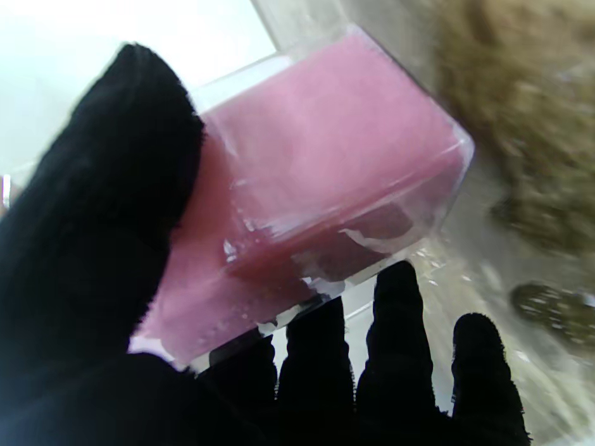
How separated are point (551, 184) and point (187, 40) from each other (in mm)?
480

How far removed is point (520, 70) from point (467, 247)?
0.292 feet

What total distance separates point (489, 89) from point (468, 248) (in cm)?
8.1

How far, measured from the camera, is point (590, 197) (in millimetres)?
70

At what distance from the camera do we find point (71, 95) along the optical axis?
1.490 ft

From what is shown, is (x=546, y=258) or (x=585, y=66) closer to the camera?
(x=585, y=66)

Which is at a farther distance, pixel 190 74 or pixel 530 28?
pixel 190 74

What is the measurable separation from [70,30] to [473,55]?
529 mm

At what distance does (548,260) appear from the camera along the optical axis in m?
0.094

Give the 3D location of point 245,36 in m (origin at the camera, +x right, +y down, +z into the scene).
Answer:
(-0.068, -0.242, 0.453)

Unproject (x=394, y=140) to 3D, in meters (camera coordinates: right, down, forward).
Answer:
(0.020, -0.017, 0.070)

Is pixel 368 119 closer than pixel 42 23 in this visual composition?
Yes

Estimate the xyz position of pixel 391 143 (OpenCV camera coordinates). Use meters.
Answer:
(0.019, -0.016, 0.070)

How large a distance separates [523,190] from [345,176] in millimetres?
54

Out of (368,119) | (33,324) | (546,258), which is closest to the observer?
(33,324)

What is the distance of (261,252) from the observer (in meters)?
0.070

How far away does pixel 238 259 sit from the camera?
70 millimetres

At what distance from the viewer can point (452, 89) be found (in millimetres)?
98

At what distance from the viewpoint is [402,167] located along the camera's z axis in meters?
0.068

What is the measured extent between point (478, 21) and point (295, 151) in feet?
0.161

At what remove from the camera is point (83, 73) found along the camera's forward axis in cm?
45.1

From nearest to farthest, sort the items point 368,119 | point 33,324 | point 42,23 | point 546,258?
point 33,324 → point 368,119 → point 546,258 → point 42,23

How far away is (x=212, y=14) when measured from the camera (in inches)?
17.59
